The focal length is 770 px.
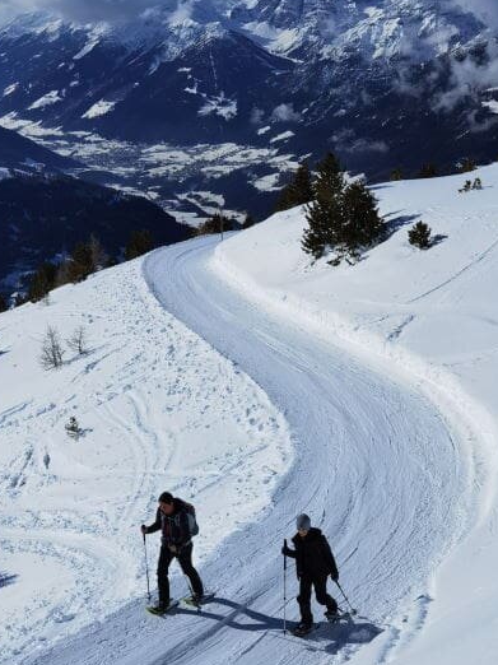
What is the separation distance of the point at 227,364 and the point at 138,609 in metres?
12.5

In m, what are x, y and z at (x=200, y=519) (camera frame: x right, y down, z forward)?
(-0.87, 3.29, 13.71)

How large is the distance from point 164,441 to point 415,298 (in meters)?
11.5

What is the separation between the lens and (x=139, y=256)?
183ft

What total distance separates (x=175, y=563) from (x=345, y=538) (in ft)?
8.94

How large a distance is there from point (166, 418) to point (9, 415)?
241 inches

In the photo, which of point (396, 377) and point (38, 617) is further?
point (396, 377)

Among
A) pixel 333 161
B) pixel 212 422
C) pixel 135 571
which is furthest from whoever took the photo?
pixel 333 161

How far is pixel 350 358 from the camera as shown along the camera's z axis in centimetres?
2265

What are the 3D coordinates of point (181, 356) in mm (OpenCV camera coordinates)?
(-2179, 744, 24599)

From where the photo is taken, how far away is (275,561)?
1186cm

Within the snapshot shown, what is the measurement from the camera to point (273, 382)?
824 inches

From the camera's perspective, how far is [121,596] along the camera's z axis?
443 inches

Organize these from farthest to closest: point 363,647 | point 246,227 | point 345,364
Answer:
point 246,227
point 345,364
point 363,647

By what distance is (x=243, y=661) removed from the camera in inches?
370

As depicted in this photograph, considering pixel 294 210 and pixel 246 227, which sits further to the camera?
pixel 246 227

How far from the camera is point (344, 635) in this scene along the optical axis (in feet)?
32.0

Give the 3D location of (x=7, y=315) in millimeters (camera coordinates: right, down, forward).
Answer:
(-13555, -966, 42336)

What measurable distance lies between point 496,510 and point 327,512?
269cm

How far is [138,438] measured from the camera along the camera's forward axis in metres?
18.5

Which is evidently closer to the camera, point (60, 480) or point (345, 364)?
point (60, 480)

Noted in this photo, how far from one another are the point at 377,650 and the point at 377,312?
17013mm

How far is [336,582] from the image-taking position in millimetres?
9842
